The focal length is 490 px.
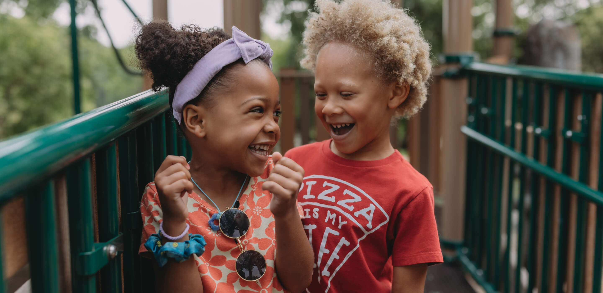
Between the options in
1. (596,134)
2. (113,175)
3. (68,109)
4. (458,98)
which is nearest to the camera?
(113,175)

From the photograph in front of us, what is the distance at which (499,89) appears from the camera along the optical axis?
11.1 ft

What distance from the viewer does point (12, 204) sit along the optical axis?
88cm

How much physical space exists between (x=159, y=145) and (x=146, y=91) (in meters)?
0.20

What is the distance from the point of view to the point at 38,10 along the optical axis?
18.2 m

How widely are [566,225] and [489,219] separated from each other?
976mm

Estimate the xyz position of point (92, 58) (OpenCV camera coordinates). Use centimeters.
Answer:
(-791, -335, 1862)

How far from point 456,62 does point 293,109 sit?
1.72 m

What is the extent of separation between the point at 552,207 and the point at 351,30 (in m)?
1.75

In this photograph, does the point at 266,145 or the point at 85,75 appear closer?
the point at 266,145

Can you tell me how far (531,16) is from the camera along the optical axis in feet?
68.4

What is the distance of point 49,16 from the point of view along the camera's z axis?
18406mm

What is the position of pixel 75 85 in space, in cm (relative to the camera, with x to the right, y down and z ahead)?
(-123, -33, 268)

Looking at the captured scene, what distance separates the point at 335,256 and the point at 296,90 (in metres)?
8.66

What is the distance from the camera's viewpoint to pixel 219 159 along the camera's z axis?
144 cm

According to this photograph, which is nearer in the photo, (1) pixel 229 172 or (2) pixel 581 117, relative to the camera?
(1) pixel 229 172

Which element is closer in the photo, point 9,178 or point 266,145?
point 9,178

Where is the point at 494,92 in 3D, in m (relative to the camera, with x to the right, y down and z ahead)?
(1.36, -0.38, 3.46)

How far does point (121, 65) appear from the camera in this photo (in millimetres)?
3393

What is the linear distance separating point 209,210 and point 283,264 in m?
0.27

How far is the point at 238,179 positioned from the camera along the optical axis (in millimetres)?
1534

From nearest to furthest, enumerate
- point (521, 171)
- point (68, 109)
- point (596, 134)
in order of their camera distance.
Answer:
point (596, 134) → point (521, 171) → point (68, 109)

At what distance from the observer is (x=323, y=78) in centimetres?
170
